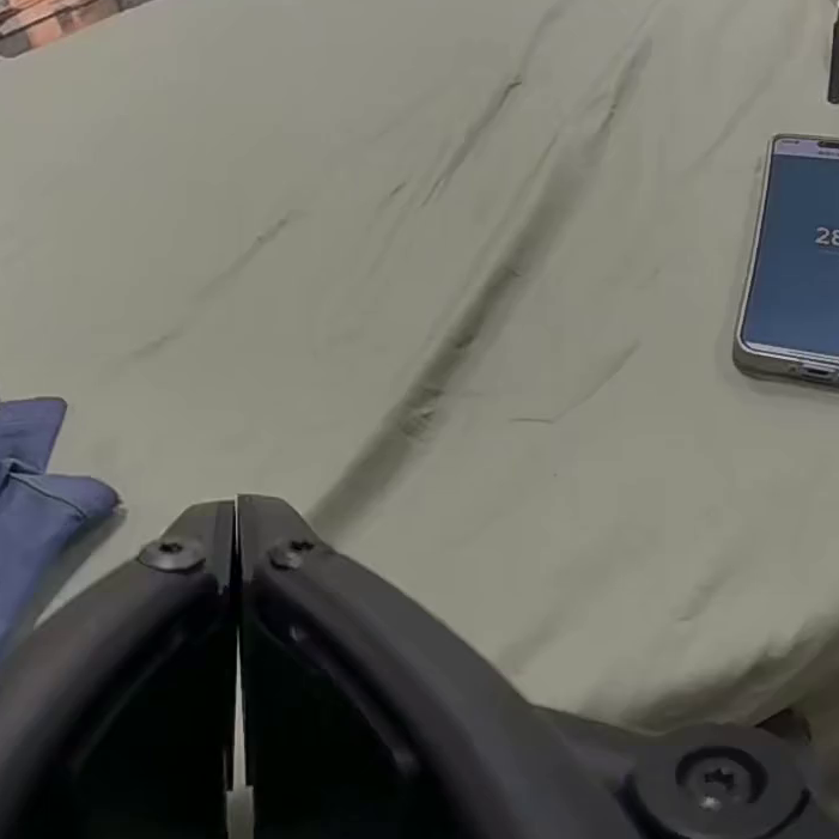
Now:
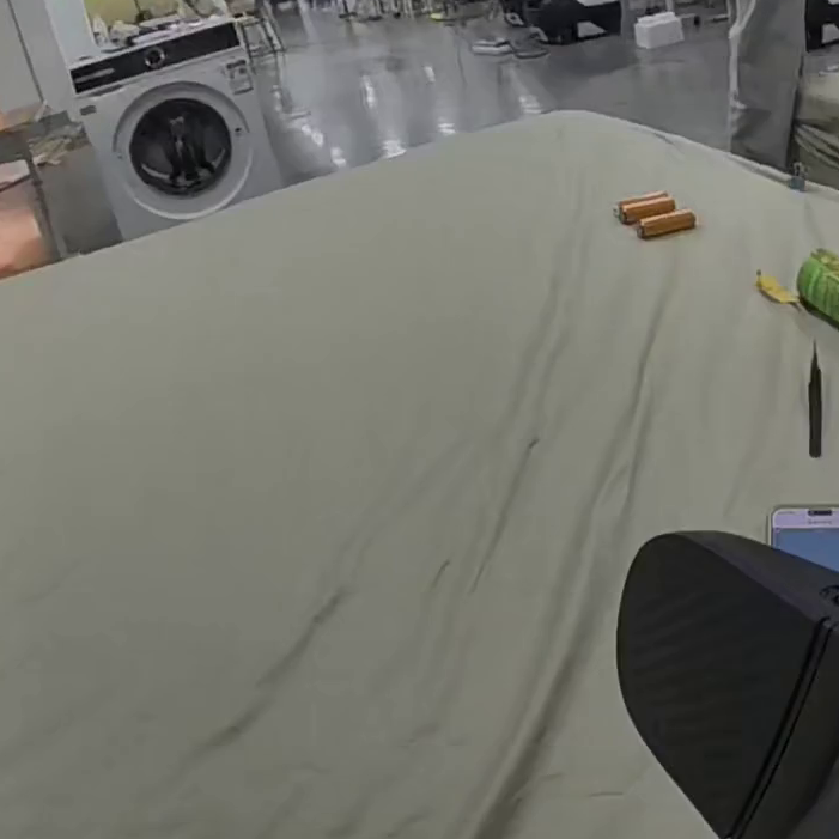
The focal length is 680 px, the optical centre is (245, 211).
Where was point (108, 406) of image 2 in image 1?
[120, 105]
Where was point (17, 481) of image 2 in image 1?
[26, 174]
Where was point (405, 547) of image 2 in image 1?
[362, 174]
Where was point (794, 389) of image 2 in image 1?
[815, 44]
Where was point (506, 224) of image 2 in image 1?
out of view
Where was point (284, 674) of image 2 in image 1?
[216, 289]
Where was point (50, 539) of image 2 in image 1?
[42, 210]
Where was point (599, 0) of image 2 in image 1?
out of view
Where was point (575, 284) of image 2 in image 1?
out of view
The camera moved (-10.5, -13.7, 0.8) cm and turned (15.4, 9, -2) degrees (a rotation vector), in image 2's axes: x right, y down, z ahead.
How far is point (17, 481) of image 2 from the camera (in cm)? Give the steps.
In image 1: (26, 174)
Lens distortion: too large to triangulate
Depth ≈ 60.8 cm
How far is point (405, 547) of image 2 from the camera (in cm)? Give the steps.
In image 1: (362, 174)
Lens distortion: too large to triangulate
Depth ≈ 42.6 cm
